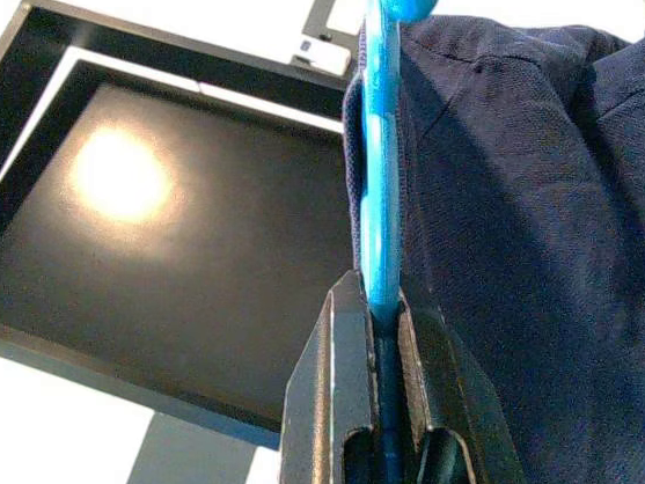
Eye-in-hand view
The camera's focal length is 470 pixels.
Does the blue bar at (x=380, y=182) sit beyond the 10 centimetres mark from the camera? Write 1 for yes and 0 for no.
0

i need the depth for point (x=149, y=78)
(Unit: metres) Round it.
1.04 metres

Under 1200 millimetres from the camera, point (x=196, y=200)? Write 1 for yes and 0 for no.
1

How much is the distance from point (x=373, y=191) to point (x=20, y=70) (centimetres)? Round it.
109 centimetres

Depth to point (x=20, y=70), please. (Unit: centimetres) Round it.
93 centimetres

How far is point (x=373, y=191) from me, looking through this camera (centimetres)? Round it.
8 centimetres

